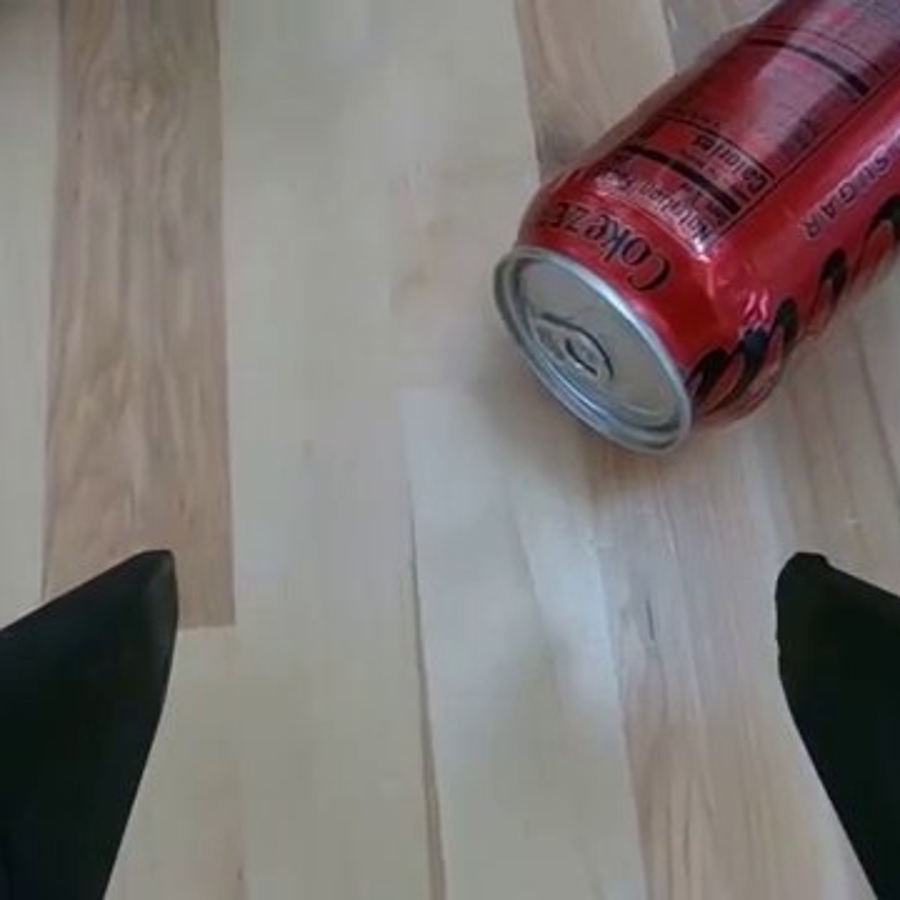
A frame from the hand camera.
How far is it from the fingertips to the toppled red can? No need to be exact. around 9 centimetres
